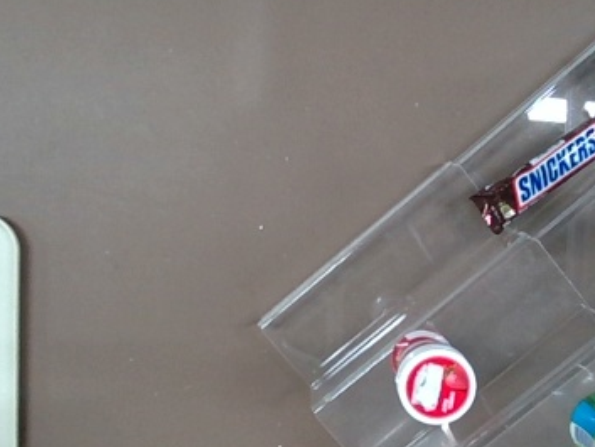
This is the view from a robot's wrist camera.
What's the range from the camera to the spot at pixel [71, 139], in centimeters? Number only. 62.1
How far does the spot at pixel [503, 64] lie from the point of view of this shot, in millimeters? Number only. 589
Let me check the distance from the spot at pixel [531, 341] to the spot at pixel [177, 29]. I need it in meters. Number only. 0.418
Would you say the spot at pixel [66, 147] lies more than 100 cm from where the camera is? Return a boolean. False
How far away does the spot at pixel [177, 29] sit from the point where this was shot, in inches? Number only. 24.0
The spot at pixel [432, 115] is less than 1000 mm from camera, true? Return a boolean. True
